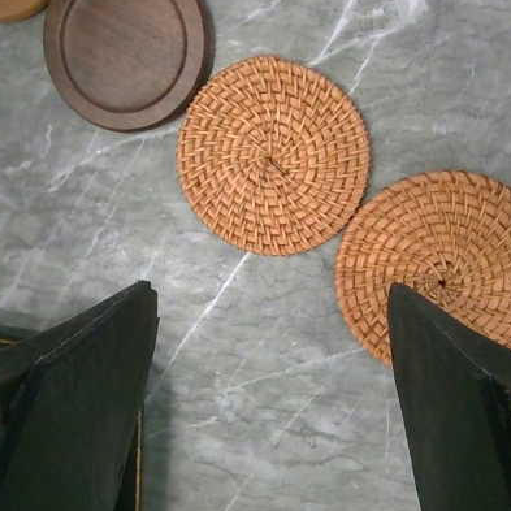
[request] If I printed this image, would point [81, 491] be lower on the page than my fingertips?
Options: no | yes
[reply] yes
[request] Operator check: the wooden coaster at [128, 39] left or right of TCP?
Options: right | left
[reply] left
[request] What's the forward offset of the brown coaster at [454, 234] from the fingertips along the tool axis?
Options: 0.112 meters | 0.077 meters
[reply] 0.077 meters
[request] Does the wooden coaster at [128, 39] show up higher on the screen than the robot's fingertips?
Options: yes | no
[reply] yes
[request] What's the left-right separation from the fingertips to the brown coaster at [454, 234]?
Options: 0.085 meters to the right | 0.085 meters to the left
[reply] 0.085 meters to the right
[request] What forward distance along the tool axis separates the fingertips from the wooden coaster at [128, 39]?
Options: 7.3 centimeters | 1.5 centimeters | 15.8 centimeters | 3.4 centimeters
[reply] 15.8 centimeters
